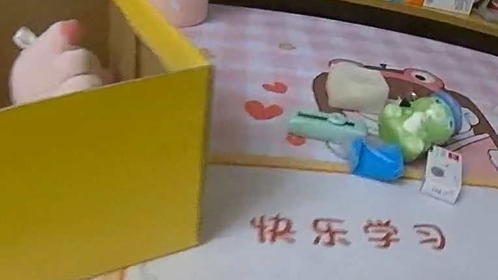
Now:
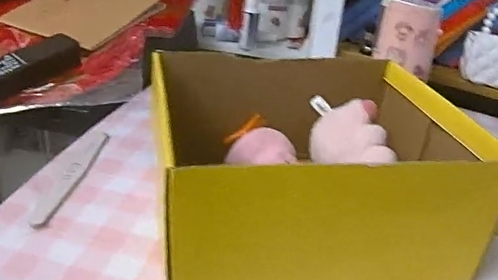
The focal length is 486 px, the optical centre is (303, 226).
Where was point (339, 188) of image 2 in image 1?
out of view
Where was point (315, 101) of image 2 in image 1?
[18, 34]
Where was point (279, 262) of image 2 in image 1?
out of view
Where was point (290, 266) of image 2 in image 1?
out of view
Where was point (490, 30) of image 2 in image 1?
out of view
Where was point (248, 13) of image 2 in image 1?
out of view
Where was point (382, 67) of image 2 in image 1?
out of view
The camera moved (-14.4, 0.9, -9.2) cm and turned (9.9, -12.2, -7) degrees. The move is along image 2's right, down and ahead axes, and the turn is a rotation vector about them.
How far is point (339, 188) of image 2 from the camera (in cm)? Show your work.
In image 1: out of view, so can't triangulate
Estimated depth ≈ 27.7 cm
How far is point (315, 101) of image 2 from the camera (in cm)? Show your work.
In image 1: (18, 34)
Lens distortion: too large to triangulate
Estimated depth ≈ 46.2 cm
